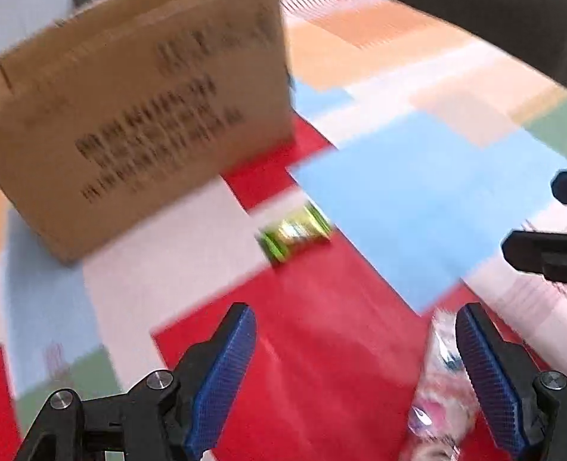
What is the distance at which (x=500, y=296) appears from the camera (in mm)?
205

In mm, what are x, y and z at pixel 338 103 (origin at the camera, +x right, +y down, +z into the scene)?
(53, -127, 350)

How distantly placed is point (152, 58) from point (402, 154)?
21.2 centimetres

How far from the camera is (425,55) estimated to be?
39.6cm

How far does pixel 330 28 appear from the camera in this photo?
0.469 meters

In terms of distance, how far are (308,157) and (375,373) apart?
185 mm

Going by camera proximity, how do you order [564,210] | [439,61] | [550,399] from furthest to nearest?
[439,61], [564,210], [550,399]

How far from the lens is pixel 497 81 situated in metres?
0.351

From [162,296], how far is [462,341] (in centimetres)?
20.4

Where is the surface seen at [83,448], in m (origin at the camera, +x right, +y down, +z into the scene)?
(-0.050, 0.050, 0.066)

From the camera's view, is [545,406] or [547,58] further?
[547,58]

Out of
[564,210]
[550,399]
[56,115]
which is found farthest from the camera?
[564,210]

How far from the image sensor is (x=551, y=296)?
196mm

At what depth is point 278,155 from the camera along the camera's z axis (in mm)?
314

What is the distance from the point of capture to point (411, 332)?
206mm

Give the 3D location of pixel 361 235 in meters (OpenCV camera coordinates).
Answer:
(0.054, 0.003, 0.253)

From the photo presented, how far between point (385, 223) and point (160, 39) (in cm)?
19.7

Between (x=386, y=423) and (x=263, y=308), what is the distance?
0.103m

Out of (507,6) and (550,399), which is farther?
(507,6)

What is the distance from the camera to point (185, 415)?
7.5 cm

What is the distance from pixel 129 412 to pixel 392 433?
0.153 m

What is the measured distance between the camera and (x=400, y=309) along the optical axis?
0.707ft

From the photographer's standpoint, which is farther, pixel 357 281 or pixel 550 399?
pixel 357 281
